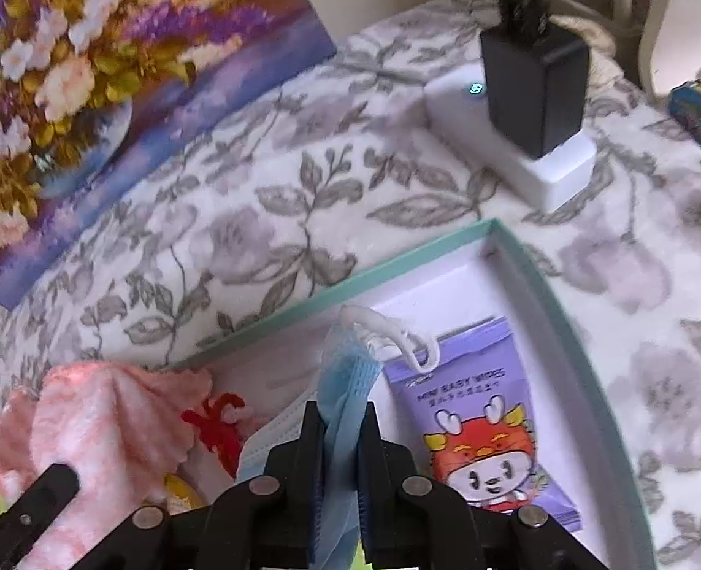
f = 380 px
Prompt: Between pixel (456, 159) and pixel (141, 462), which is nearer the lens?
Response: pixel (141, 462)

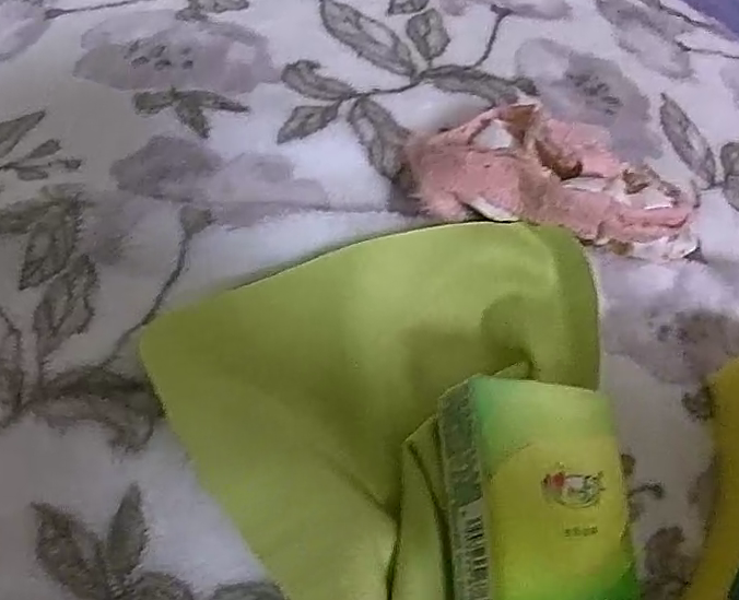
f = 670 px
Prompt: Between pixel (425, 407) and pixel (69, 26), which is nearer the lens?
Response: pixel (425, 407)

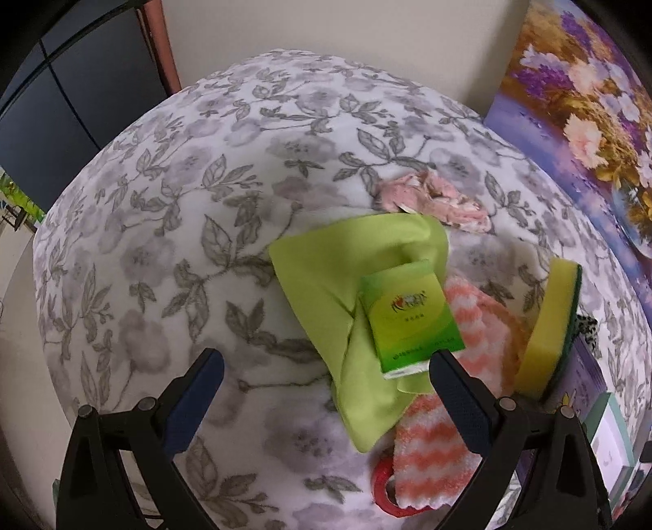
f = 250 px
Prompt: Between pixel (353, 175) and pixel (277, 284), which is nearer the lens?
Response: pixel (277, 284)

